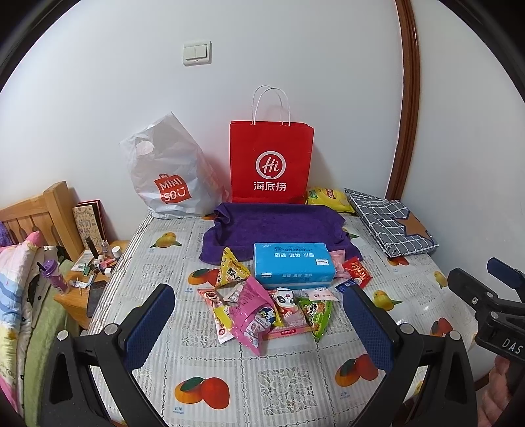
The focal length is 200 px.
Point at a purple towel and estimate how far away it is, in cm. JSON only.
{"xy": [279, 227], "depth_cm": 56.6}
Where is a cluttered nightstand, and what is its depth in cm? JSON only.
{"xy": [89, 279], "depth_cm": 53.3}
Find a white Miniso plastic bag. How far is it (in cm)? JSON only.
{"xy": [166, 174], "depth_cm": 48.5}
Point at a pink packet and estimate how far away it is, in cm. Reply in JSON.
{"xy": [251, 320], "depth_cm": 26.9}
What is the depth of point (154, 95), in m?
0.489
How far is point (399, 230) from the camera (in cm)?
54.4
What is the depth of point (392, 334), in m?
0.061
